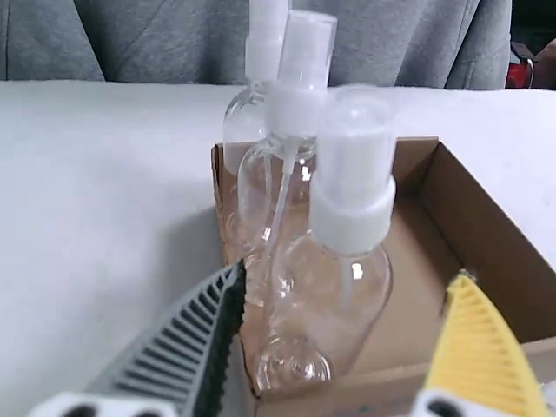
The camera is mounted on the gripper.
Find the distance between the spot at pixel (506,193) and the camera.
33.1 centimeters

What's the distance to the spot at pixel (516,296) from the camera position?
21.3 centimeters

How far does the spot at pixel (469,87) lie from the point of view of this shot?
47.3 centimeters

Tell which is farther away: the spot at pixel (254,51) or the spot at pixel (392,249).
the spot at pixel (392,249)

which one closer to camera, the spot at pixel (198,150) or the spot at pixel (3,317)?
the spot at pixel (3,317)

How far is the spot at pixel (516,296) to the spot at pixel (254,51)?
18.8 centimeters

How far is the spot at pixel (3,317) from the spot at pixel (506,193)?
36.7 centimeters

